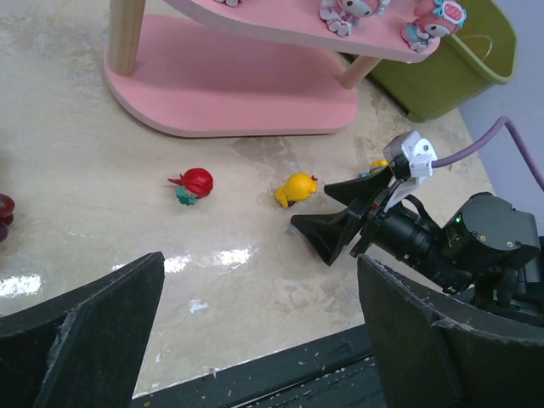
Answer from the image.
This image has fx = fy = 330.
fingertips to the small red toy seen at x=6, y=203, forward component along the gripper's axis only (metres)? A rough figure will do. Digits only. 0.11
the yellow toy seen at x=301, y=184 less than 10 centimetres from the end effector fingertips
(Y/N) N
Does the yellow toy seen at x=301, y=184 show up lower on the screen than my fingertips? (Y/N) N
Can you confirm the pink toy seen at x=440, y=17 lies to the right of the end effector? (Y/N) Y
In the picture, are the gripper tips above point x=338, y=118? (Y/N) N
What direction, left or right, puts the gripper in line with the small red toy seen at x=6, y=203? left
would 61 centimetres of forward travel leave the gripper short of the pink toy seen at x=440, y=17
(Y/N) N
